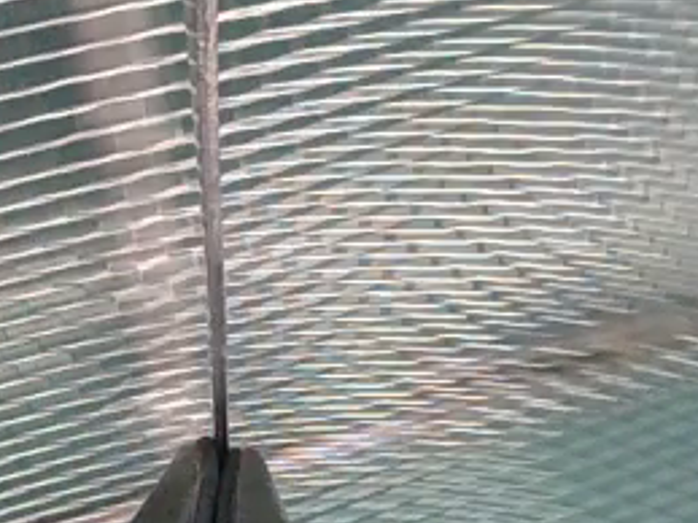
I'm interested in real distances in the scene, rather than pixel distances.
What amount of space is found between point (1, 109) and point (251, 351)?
7.7cm

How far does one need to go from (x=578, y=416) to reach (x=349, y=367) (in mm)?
70

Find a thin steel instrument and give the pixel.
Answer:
(206, 146)

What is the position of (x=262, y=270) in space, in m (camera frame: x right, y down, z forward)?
(-0.017, 0.002, 0.203)

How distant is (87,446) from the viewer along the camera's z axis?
0.214 meters

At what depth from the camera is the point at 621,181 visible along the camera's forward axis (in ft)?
0.746

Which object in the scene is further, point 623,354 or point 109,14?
point 623,354

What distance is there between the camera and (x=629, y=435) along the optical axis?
26.7 centimetres

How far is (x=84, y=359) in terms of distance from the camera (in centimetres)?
19.9

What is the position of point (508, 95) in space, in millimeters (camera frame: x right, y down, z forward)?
(29, -30, 200)

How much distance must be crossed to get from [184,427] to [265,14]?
9.3 cm

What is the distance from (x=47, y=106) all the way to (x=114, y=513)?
4.15 inches

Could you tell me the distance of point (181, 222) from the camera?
18.8cm

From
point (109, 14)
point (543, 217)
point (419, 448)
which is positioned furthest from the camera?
point (419, 448)

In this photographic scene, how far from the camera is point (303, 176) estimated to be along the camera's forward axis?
0.193 m

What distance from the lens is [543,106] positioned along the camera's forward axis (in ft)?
0.674

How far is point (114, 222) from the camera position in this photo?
7.16 inches

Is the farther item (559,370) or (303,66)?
(559,370)
